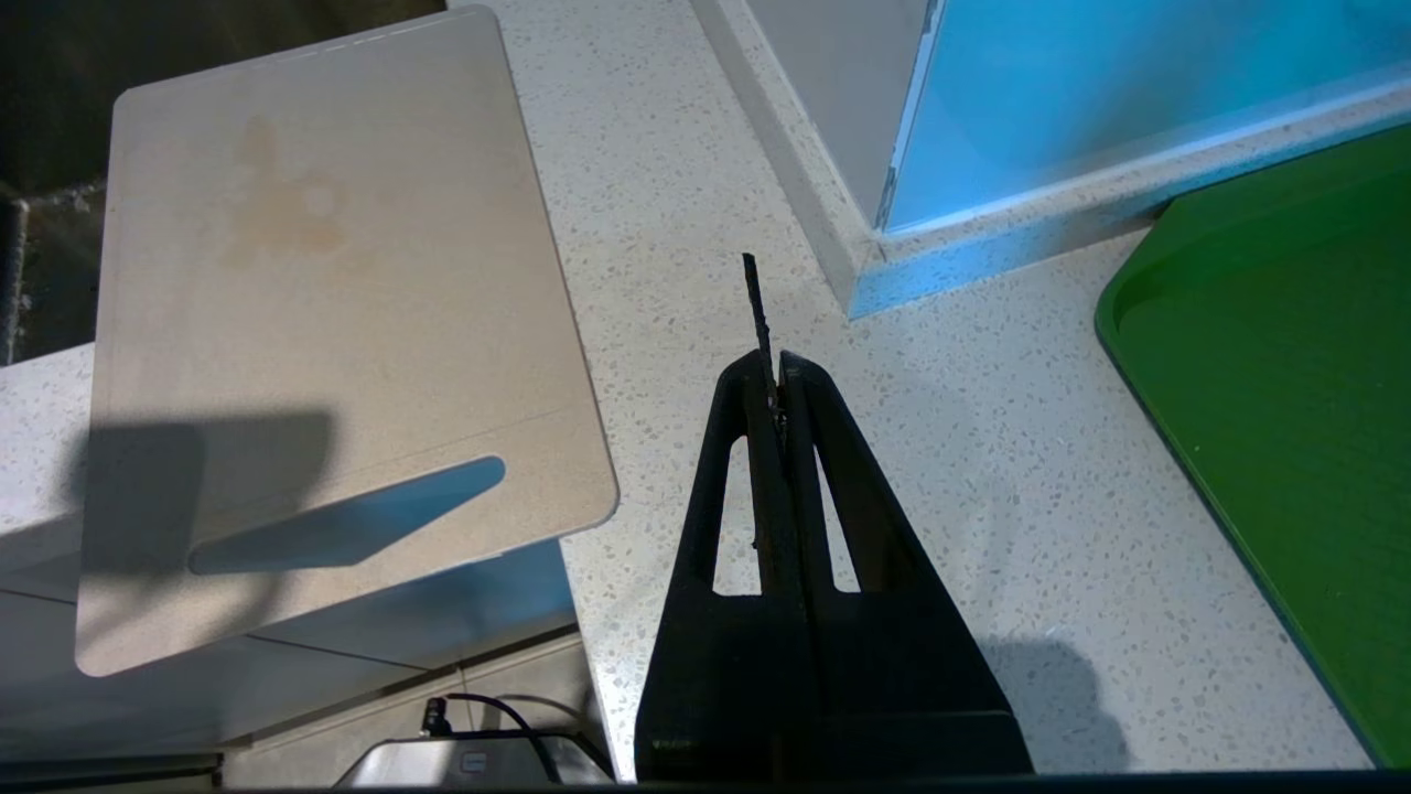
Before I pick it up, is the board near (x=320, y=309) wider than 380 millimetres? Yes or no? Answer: No
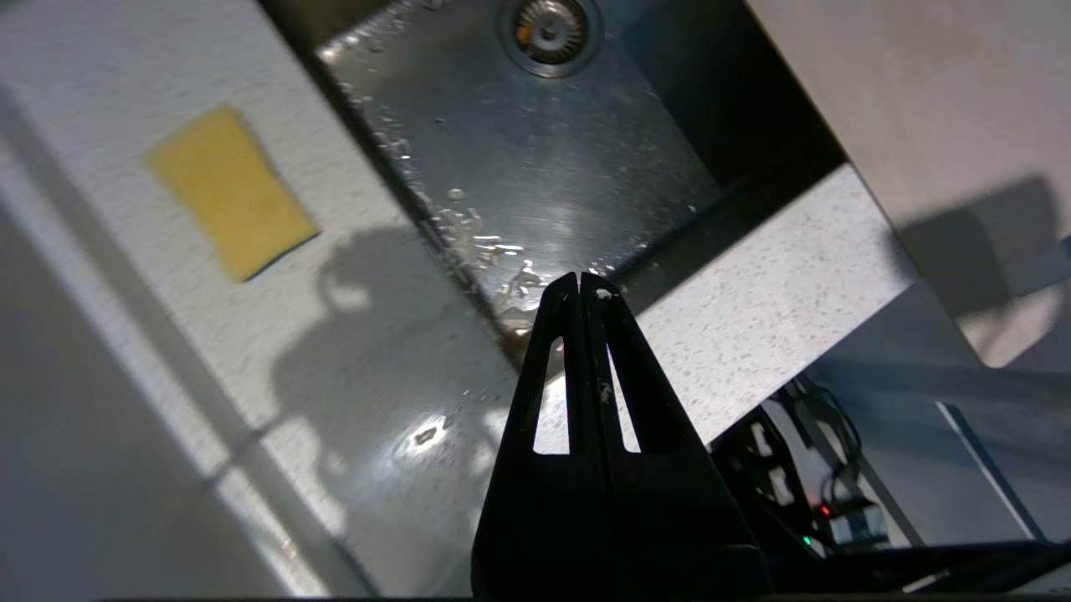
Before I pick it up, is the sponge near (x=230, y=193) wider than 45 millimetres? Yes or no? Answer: Yes
